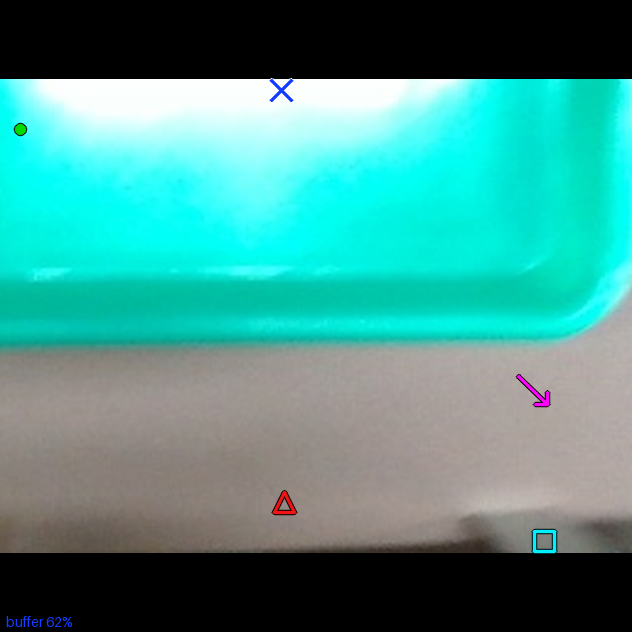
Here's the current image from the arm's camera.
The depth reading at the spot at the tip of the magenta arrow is 14 inches.
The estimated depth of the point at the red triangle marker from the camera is 14 inches.
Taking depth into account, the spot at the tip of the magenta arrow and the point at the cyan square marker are 2 inches apart.
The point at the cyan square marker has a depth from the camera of 13 inches.
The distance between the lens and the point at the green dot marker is 13 inches.
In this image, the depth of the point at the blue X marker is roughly 13 inches.
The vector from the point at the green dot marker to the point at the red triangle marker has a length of 6 inches.
